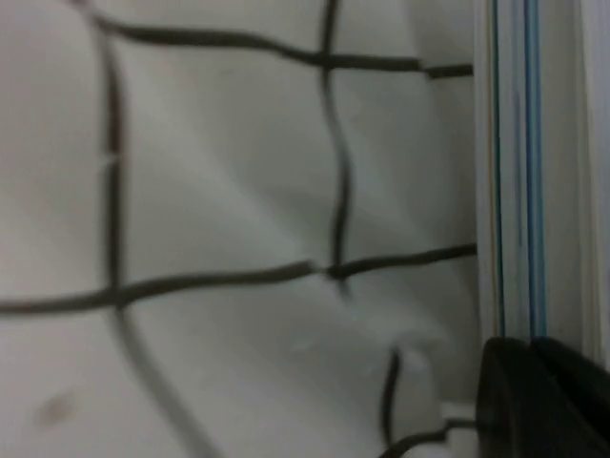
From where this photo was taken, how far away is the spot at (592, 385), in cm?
about 9.1 centimetres
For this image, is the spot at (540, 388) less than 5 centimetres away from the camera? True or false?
false
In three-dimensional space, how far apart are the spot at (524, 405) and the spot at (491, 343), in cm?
about 2.4 centimetres
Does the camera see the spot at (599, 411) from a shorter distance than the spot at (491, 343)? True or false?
true
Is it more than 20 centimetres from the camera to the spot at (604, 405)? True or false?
false
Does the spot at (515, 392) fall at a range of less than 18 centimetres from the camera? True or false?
true
